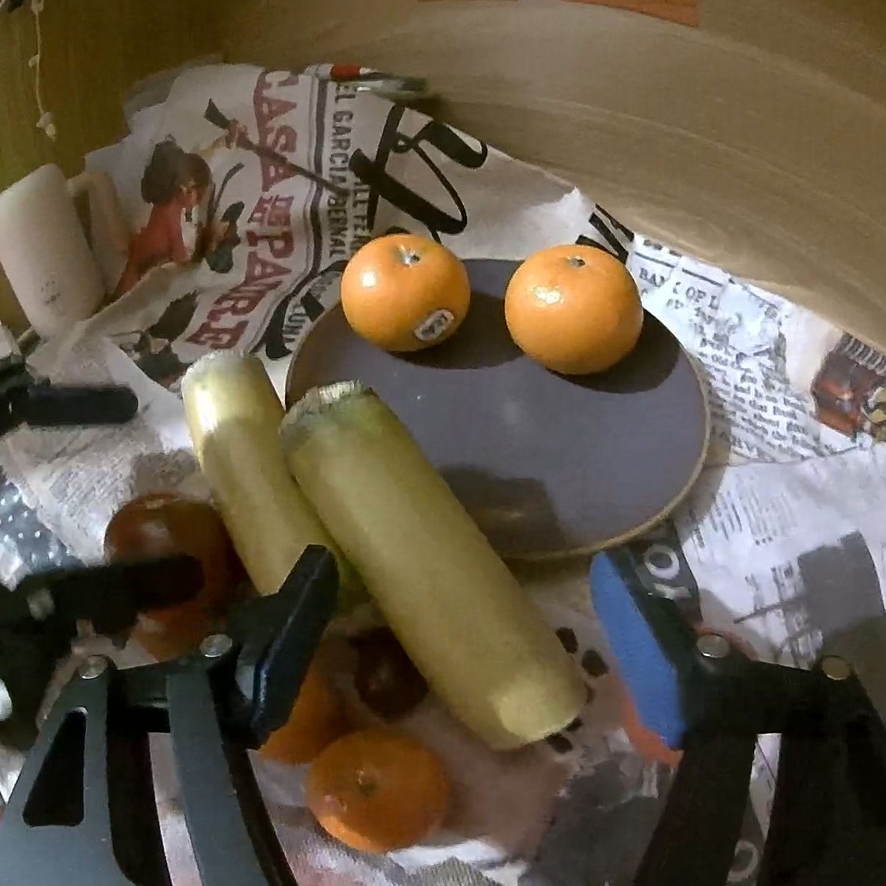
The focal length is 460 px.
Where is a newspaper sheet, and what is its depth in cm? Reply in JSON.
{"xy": [841, 521], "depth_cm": 16.8}
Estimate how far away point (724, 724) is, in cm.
5.2
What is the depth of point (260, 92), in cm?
20.8
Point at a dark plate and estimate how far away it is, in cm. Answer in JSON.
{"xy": [559, 465], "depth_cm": 18.4}
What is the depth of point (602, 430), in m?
0.198
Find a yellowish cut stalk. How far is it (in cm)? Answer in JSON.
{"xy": [466, 621], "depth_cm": 10.6}
